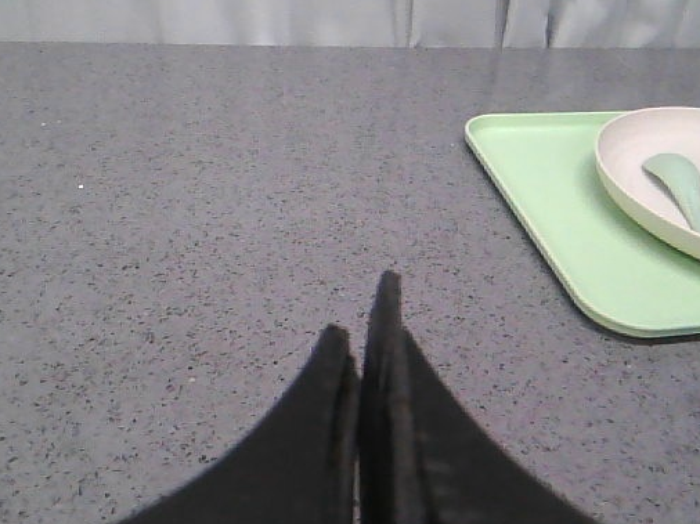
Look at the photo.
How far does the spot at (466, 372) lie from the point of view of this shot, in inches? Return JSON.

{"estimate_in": 14}

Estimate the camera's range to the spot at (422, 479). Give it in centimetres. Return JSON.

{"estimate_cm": 7}

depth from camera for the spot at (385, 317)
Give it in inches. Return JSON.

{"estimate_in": 5}

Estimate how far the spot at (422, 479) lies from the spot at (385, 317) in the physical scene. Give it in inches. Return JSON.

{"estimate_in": 2}

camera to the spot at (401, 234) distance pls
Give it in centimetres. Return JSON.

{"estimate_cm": 44}

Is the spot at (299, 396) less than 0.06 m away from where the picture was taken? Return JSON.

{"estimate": false}

